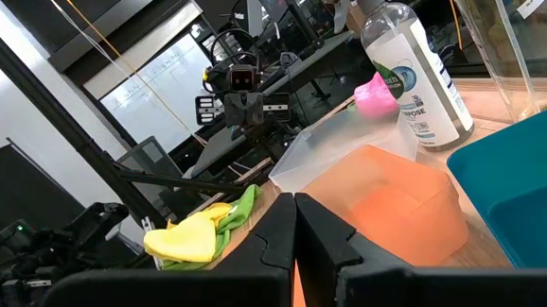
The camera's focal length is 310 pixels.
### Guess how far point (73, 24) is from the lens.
I'd say 3441mm.

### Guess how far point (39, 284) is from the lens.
I'd say 645mm.

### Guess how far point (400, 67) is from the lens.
I'd say 400mm.

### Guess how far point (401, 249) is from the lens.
I'd say 278mm.

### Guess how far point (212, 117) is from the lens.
I'd say 594mm.

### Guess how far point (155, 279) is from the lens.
I'd say 35mm.

